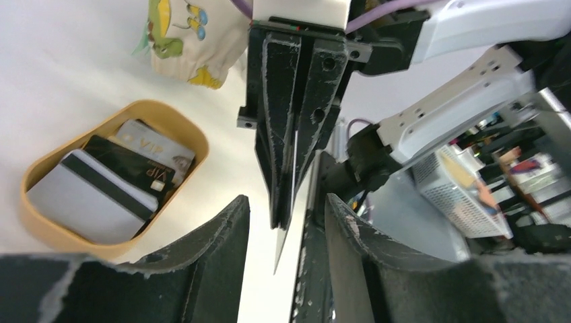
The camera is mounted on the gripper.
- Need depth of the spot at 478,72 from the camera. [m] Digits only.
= 0.385
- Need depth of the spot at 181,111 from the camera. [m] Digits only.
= 0.425
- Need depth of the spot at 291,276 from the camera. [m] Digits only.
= 0.382
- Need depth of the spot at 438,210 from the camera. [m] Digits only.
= 0.858
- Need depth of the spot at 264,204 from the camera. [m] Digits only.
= 0.426
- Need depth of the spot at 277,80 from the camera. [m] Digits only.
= 0.173
